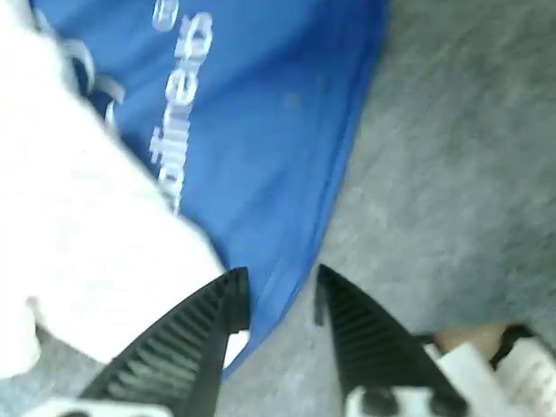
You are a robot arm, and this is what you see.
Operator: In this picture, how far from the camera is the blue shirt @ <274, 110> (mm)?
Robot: 199 millimeters
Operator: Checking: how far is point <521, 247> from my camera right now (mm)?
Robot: 217 millimeters
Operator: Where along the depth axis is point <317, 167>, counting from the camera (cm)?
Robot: 20.6 centimeters
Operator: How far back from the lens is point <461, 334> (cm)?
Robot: 23.9 centimeters
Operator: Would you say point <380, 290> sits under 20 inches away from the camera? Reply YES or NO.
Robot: YES
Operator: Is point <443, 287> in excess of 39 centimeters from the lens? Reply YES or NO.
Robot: NO
